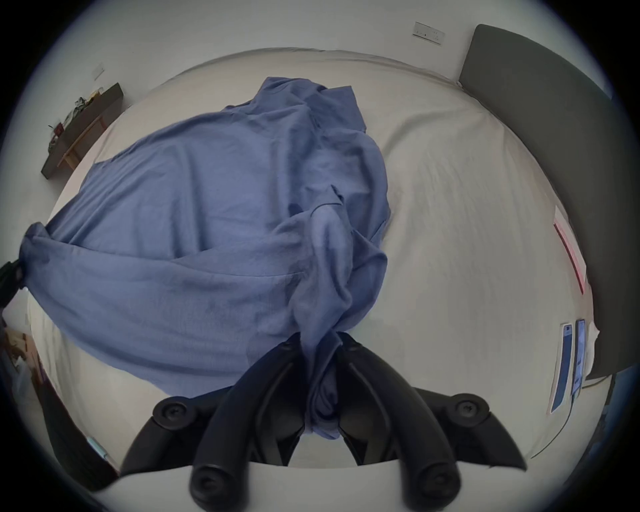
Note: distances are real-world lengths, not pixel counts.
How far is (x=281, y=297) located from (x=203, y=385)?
94 mm

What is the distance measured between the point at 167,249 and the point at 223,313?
0.278ft

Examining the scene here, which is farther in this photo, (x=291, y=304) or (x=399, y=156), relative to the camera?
(x=399, y=156)

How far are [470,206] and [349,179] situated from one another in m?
0.153

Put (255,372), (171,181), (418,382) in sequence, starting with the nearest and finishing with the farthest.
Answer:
(255,372)
(418,382)
(171,181)

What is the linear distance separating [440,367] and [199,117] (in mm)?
428

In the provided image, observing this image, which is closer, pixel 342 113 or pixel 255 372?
pixel 255 372

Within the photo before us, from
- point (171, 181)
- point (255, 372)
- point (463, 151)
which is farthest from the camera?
point (463, 151)

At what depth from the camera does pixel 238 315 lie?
122mm

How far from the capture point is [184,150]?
0.193 metres

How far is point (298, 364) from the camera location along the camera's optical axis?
0.080 meters

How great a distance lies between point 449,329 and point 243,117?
0.331 m

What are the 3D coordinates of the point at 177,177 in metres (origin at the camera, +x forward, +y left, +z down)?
(0.176, 0.173, -0.097)

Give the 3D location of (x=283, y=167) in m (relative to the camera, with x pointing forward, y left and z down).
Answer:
(0.158, 0.033, -0.080)

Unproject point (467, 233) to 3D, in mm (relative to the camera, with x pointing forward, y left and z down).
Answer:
(159, -154, -24)

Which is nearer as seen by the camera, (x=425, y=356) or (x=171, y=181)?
(x=425, y=356)

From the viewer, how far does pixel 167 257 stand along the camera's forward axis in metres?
0.133

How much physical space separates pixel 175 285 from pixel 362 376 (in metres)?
0.146

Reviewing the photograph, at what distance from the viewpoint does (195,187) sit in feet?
0.538

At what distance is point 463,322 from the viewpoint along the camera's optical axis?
0.126 m

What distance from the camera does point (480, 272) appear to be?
0.470 ft

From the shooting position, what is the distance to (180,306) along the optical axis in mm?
119

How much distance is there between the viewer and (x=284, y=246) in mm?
134
